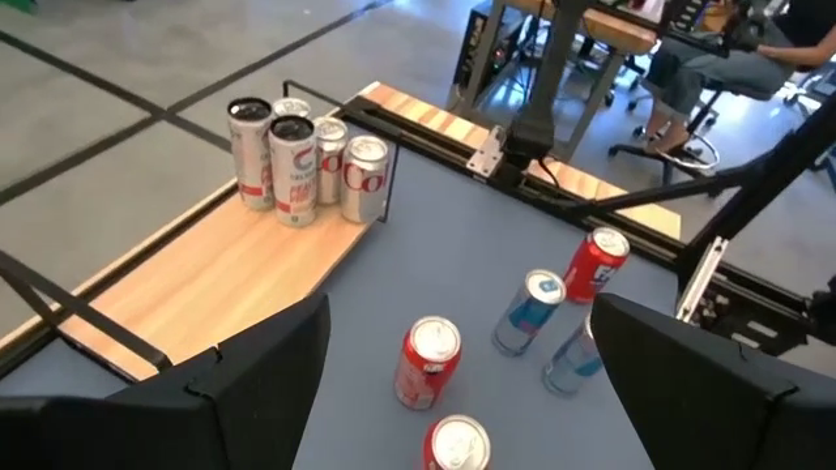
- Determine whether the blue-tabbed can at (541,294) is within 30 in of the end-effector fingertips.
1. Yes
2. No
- 1
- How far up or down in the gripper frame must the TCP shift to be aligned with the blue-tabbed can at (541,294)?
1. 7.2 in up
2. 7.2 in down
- 2
